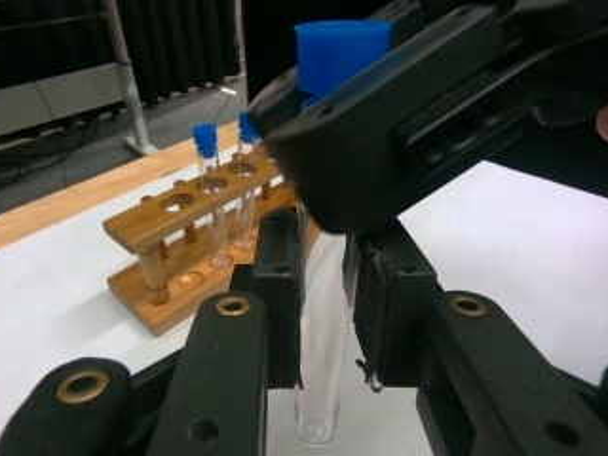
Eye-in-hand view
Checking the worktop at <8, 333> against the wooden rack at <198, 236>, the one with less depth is the worktop.
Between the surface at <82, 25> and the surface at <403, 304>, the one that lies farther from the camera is the surface at <82, 25>.
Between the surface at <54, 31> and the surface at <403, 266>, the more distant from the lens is the surface at <54, 31>.
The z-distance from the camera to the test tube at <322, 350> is 9.2 centimetres.
